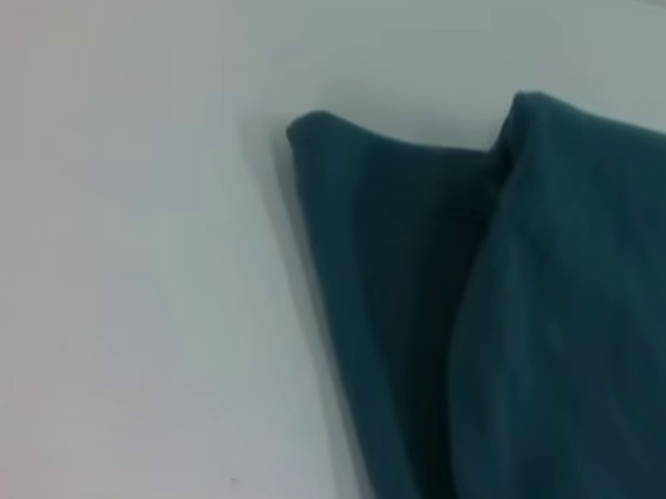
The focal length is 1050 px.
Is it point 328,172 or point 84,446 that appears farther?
point 328,172

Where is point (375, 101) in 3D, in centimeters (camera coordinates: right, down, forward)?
(1.2, -4.2, 29.6)

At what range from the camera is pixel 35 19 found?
0.870 feet

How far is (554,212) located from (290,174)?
67 millimetres

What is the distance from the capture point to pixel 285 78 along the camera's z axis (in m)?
0.287

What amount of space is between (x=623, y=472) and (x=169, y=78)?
0.480ft

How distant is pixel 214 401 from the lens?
0.741ft

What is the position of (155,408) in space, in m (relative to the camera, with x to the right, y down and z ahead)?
(-0.037, 0.033, 0.220)

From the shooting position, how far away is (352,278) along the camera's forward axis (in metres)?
0.244

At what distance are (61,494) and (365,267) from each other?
0.085m

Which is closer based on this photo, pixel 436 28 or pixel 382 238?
pixel 382 238

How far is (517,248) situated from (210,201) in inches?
2.91

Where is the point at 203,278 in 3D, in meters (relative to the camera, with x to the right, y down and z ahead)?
(-0.029, 0.007, 0.242)

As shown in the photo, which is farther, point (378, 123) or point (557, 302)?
point (378, 123)

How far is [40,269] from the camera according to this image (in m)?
0.227

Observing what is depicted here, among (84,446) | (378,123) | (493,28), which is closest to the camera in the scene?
(84,446)

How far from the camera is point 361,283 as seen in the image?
0.245 meters

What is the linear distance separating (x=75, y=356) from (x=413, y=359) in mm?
74

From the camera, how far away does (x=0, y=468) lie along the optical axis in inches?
7.91

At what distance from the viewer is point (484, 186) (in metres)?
0.275

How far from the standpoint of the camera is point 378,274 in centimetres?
24.8

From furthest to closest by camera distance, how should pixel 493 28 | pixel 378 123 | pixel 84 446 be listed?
1. pixel 493 28
2. pixel 378 123
3. pixel 84 446

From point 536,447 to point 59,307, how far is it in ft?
0.349
